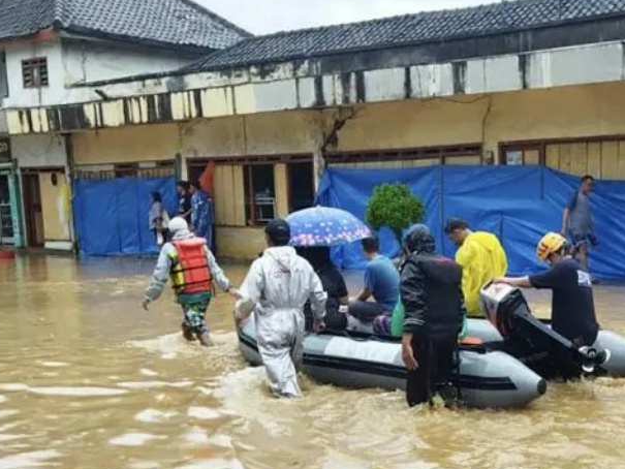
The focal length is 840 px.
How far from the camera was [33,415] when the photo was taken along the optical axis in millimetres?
6770

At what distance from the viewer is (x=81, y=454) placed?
5786mm

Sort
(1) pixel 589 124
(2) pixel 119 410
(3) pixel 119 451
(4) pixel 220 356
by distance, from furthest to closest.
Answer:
(1) pixel 589 124, (4) pixel 220 356, (2) pixel 119 410, (3) pixel 119 451

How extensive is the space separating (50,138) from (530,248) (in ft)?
44.4

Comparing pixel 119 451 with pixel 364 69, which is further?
pixel 364 69

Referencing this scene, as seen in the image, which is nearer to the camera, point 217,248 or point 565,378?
point 565,378

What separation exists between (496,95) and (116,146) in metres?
10.1

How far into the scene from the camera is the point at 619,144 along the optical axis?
12.8m

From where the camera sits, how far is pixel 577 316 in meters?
6.73

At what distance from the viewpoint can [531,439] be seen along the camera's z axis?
18.9 ft

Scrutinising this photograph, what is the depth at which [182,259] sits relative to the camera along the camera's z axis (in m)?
8.77

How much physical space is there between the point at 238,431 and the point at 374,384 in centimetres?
140

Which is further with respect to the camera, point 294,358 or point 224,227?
point 224,227

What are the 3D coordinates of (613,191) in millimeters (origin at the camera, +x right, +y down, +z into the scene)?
(4380, -622, 12407)

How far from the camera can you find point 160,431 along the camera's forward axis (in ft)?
20.6

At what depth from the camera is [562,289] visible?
673 cm

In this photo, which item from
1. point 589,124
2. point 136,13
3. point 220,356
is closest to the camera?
point 220,356

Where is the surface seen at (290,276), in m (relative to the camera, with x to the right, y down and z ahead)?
(-0.18, 0.35, 7.00)

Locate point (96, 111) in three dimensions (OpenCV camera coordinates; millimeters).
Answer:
(-4760, -2720, 18351)

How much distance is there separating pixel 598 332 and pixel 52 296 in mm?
9499

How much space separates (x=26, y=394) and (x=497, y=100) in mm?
9155

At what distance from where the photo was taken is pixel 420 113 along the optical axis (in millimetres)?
14739

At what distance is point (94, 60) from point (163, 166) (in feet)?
15.1
